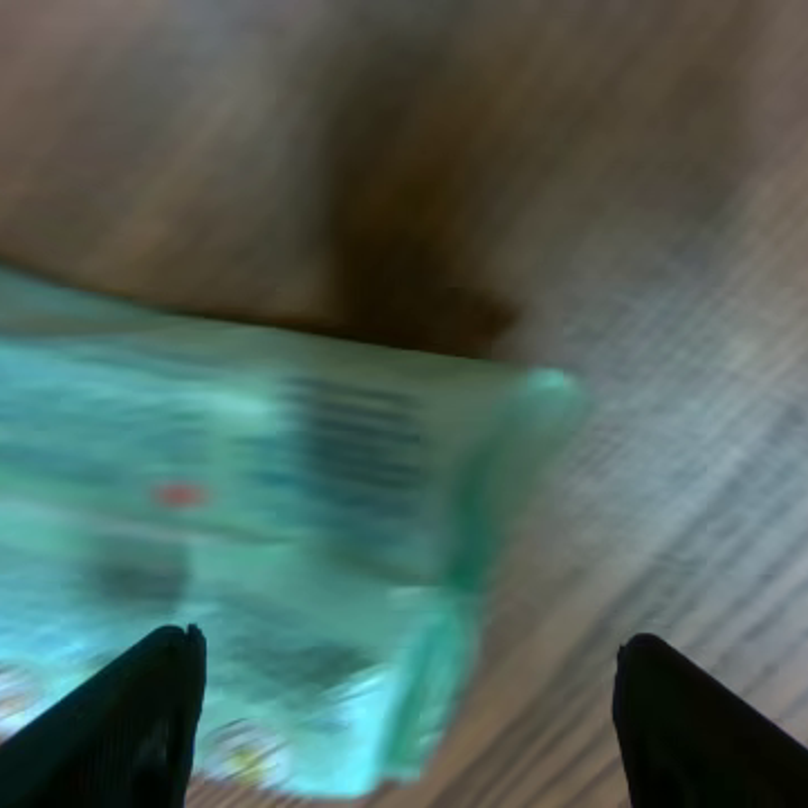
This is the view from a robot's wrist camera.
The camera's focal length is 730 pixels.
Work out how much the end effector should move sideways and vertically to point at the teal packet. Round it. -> 6 cm to the left; 2 cm up.
